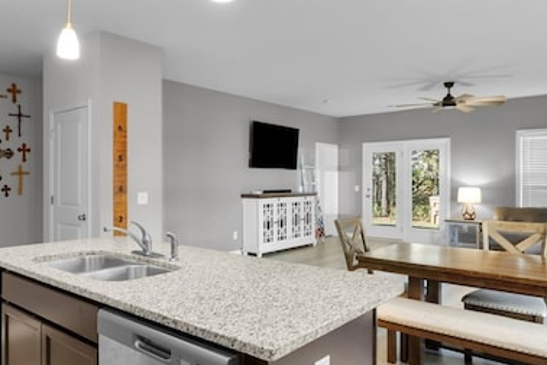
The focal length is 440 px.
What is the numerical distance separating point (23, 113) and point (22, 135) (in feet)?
0.91

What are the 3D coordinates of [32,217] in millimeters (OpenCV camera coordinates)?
(-3113, 456, 5305)

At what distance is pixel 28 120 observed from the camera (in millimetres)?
5265

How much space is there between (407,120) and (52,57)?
6553mm

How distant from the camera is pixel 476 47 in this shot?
4.62 m

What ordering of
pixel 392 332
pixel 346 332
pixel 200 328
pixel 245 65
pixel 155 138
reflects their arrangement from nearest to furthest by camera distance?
pixel 200 328, pixel 346 332, pixel 392 332, pixel 155 138, pixel 245 65

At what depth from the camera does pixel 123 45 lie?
3.88 meters

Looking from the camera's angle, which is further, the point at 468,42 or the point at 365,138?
the point at 365,138

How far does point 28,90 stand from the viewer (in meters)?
5.26

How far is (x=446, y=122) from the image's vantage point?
27.1 feet

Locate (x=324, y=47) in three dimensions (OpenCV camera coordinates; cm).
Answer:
(50, -136, 446)

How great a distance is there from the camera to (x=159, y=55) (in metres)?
4.25

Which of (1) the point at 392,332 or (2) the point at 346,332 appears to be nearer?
(2) the point at 346,332

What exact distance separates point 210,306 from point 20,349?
3.55 feet

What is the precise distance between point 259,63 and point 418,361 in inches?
135

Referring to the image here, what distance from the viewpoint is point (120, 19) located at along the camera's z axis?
3472mm

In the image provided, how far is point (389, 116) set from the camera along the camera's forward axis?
8.89m

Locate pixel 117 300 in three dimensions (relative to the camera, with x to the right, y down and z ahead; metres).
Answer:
(-0.49, 0.37, 1.33)

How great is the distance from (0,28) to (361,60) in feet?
11.9

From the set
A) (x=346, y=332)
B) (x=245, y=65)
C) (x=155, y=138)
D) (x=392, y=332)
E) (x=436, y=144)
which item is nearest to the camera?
(x=346, y=332)

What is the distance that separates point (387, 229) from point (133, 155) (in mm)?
6288

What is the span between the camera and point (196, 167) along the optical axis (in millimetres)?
6147

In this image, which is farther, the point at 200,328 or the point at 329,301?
the point at 329,301
